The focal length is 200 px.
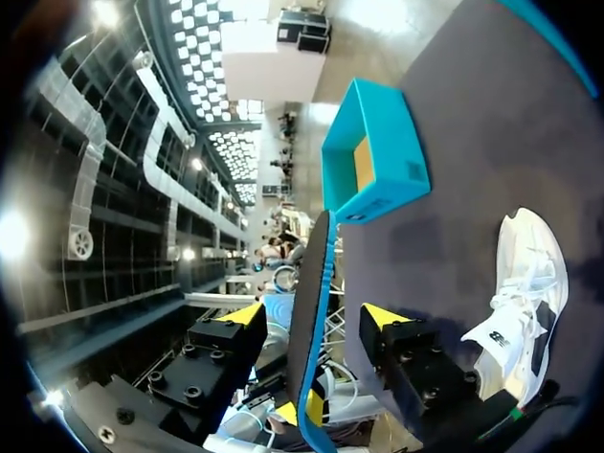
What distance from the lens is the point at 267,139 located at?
7.006 metres

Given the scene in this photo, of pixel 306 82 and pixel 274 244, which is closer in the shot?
pixel 274 244

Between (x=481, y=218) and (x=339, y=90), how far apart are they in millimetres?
3573

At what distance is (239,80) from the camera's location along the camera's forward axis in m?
4.136

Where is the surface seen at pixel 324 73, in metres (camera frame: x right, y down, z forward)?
(0.458, -3.649, 3.759)

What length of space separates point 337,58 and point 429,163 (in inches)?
159.39

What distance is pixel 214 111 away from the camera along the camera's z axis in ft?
19.213

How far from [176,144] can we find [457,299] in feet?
24.319

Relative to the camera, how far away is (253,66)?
372.3 cm

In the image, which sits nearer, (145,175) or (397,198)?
(397,198)

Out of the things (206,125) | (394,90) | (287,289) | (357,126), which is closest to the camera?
(394,90)

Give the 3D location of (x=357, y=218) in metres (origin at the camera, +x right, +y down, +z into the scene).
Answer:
(0.169, -0.024, 0.599)

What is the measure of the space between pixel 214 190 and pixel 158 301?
481.2 cm

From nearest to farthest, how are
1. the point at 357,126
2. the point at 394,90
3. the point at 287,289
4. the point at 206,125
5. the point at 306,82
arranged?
1. the point at 394,90
2. the point at 357,126
3. the point at 287,289
4. the point at 306,82
5. the point at 206,125

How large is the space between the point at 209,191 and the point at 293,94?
4983mm

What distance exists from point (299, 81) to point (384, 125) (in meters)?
5.353

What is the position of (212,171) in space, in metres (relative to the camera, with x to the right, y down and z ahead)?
(-3.640, -2.200, 7.353)

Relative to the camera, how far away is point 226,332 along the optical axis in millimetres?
77

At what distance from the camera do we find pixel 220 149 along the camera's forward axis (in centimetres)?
704.9

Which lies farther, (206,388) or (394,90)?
(394,90)

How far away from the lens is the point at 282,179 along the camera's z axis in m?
7.328

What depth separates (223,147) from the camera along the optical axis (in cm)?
700.6

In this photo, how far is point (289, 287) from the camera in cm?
314.6
